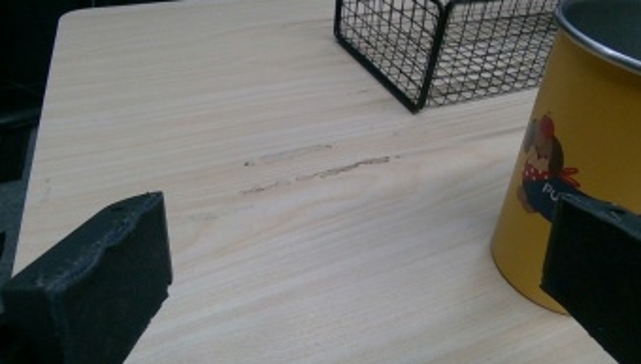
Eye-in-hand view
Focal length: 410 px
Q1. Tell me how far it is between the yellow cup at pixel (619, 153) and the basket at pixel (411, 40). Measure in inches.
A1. 12.1

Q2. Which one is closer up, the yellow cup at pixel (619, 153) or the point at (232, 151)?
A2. yellow cup at pixel (619, 153)

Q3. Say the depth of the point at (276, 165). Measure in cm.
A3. 25.2

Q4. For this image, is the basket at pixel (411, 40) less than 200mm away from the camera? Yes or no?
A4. No.

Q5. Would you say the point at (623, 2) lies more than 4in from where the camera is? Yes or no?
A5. Yes.

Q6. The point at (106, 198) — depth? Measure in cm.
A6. 22.5

